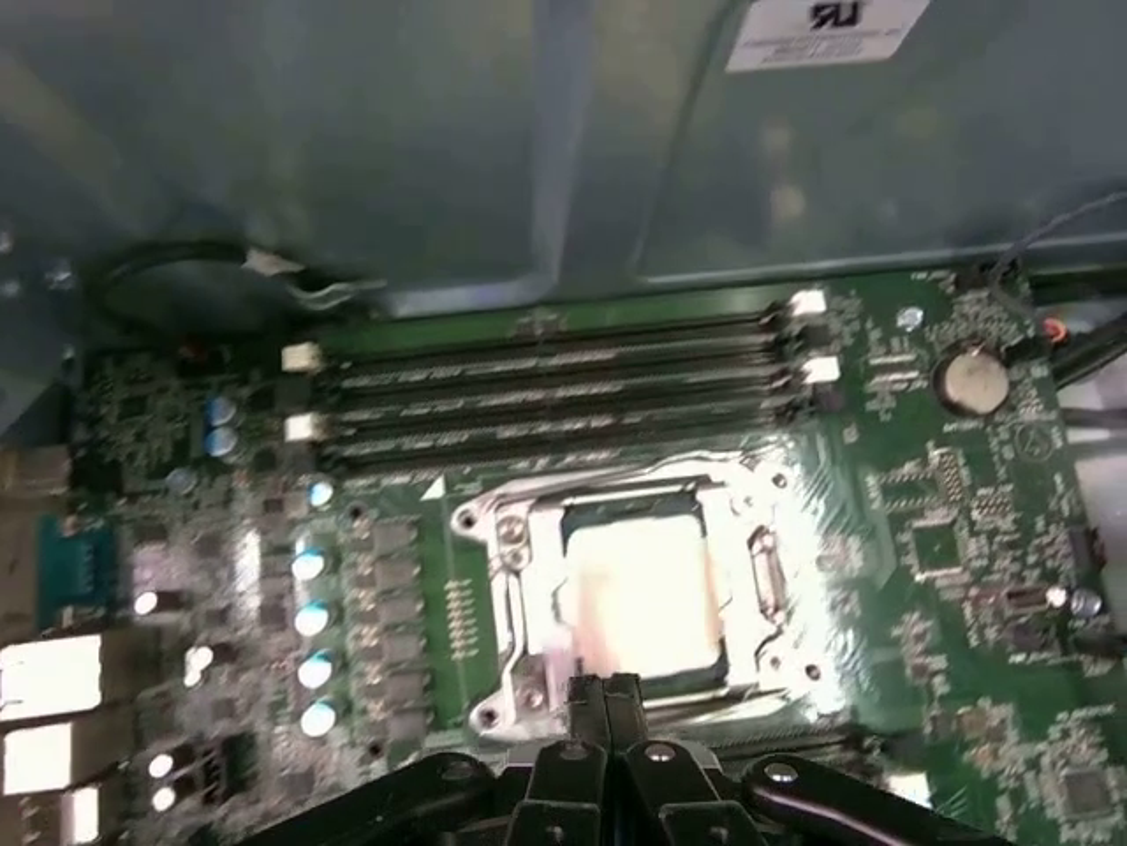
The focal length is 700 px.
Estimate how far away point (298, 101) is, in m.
0.121
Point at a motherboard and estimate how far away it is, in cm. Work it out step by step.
Location: (788, 503)
Edges: (39, 556), (1099, 556)
Size in pixels = 1099 - 39 = 1060 px
Actual size ~ 30.9 cm
Distance = focal length * actual size / size in pixels = 700 * 30.9 / 1060 = 20.4 cm
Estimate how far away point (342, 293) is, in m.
0.197
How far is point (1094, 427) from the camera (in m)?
0.239
